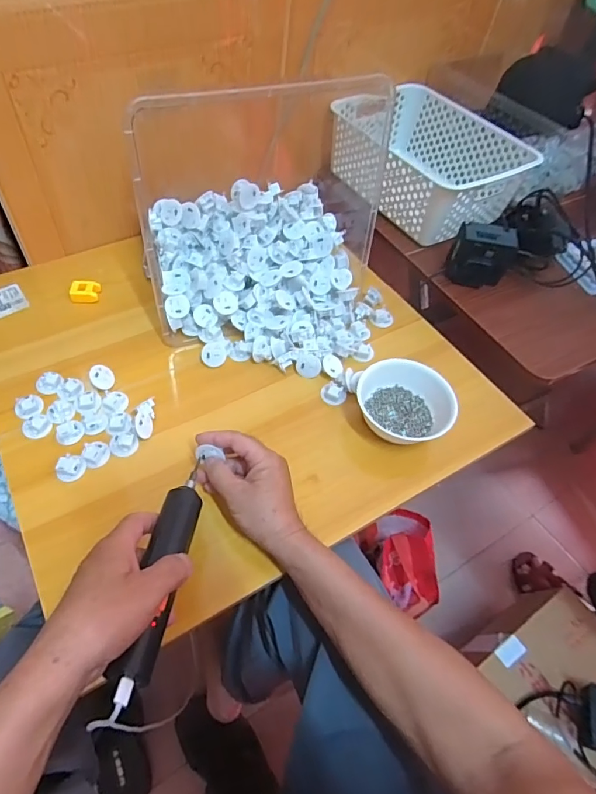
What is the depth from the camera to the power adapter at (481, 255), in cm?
67.9
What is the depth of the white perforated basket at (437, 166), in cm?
77.7
